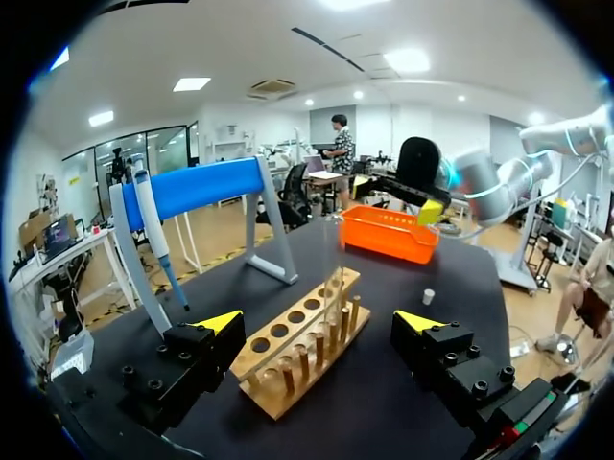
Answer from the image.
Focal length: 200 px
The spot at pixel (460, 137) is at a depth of 3.5 metres.
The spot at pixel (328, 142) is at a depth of 5.8 metres.
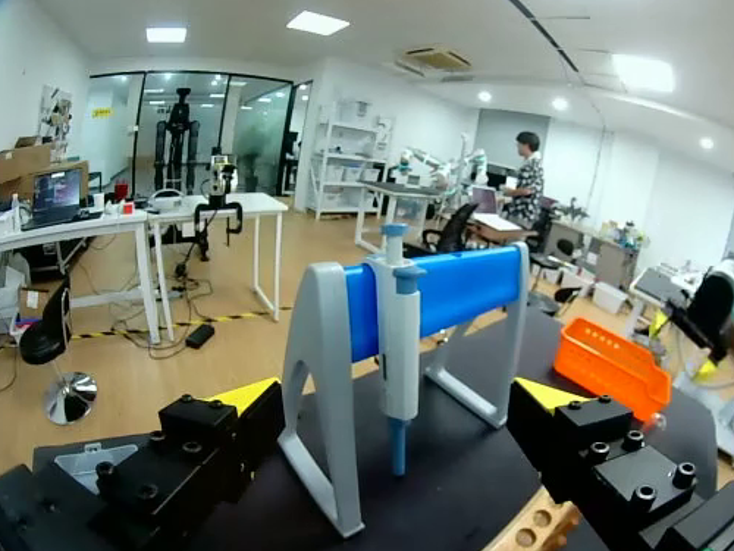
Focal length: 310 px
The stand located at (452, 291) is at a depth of 0.3 metres.
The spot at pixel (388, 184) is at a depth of 3.5 metres.
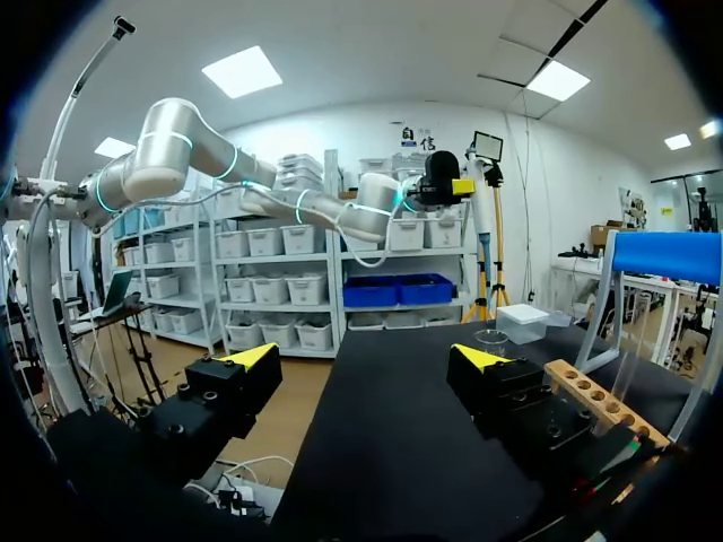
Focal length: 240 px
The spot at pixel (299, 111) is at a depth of 2.3 metres.
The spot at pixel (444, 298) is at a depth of 1.8 metres.
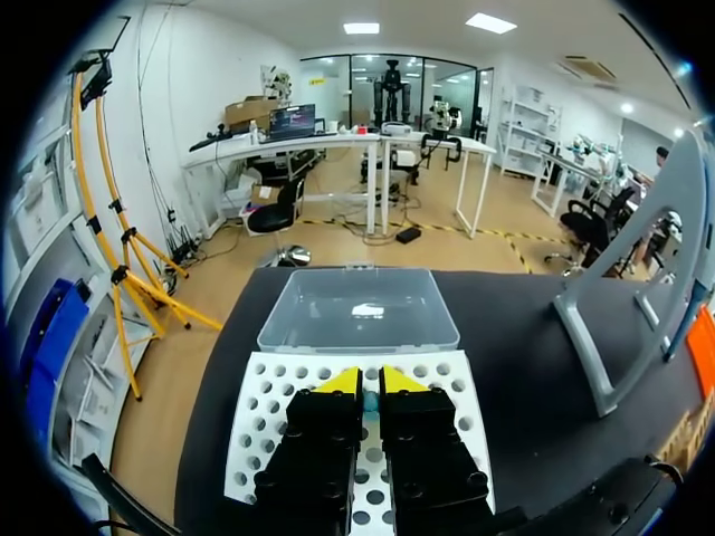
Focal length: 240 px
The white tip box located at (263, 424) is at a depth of 0.1 metres.
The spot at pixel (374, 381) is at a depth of 0.1 metres.
